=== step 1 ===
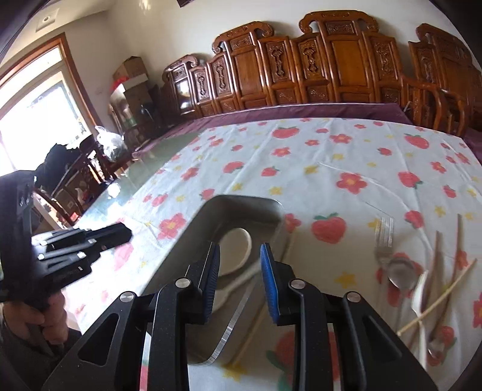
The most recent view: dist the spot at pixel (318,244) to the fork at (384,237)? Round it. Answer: 4 inches
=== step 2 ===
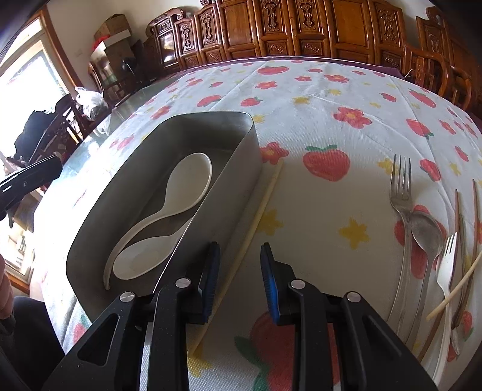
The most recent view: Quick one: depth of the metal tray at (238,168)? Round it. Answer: 5 inches
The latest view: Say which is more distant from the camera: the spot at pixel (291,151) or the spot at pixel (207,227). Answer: the spot at pixel (291,151)
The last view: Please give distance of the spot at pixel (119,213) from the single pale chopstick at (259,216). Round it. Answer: 6 inches
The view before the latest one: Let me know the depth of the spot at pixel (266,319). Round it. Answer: 7 inches
